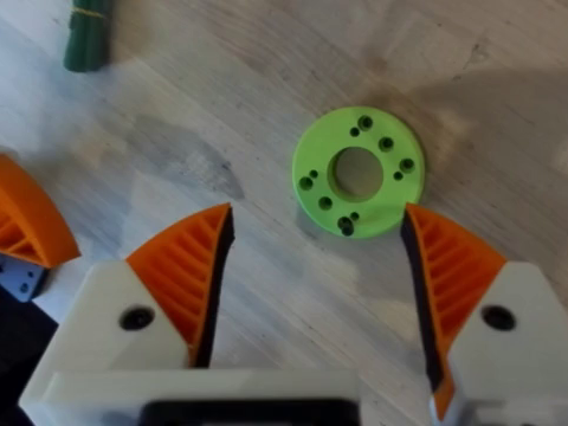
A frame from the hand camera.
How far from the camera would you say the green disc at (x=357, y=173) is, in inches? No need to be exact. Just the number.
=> 12
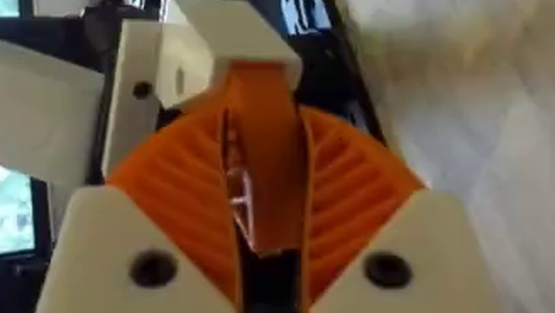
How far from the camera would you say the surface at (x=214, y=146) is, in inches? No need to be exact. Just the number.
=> 6
